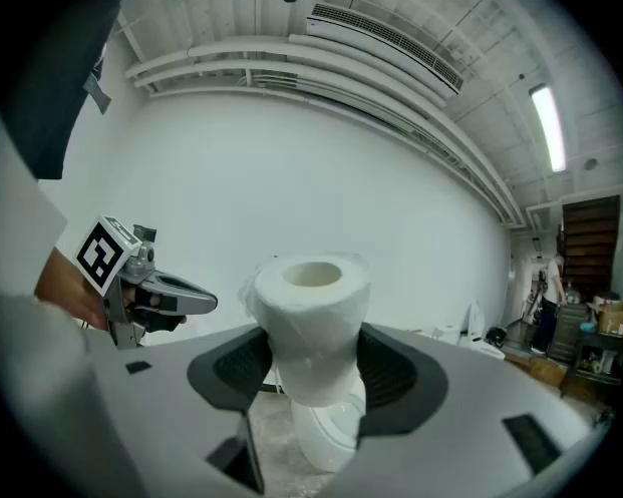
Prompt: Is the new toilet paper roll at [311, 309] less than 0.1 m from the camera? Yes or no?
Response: Yes.

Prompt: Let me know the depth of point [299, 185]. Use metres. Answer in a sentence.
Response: The z-distance from the camera to point [299, 185] is 1.081 m.

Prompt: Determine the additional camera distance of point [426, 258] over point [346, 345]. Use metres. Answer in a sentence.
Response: Depth-wise, point [426, 258] exceeds point [346, 345] by 1.188 m.

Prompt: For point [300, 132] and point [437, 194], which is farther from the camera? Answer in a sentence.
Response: Of point [300, 132] and point [437, 194], the more distant from the viewpoint is point [437, 194].

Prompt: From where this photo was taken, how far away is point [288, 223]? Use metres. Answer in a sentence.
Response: Point [288, 223] sits 1.060 m from the camera.

